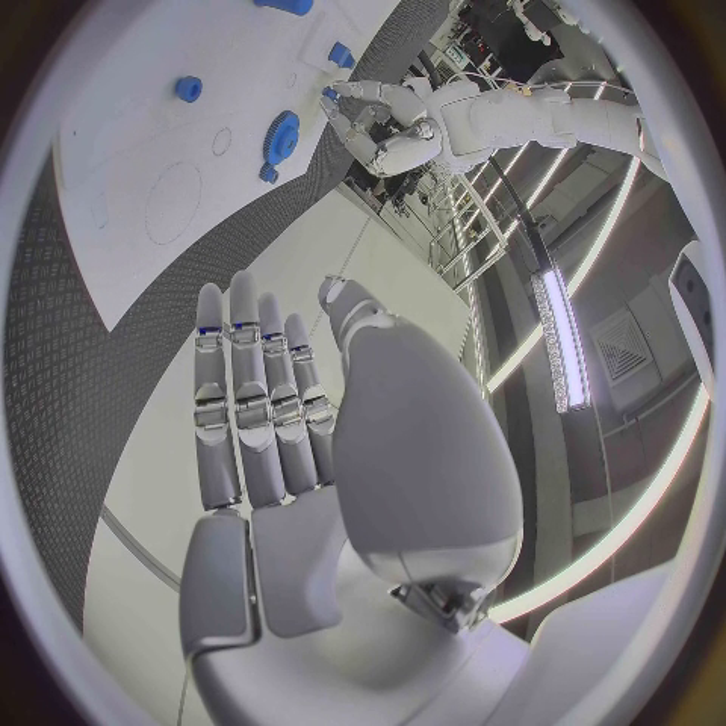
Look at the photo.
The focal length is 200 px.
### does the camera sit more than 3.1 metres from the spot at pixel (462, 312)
nope

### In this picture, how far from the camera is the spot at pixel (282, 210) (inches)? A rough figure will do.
14 inches

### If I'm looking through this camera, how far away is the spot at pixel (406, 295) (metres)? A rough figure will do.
1.14 metres

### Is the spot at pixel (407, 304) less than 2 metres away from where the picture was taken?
yep

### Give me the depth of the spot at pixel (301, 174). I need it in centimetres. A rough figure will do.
32 centimetres

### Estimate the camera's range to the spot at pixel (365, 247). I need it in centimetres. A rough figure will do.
105 centimetres

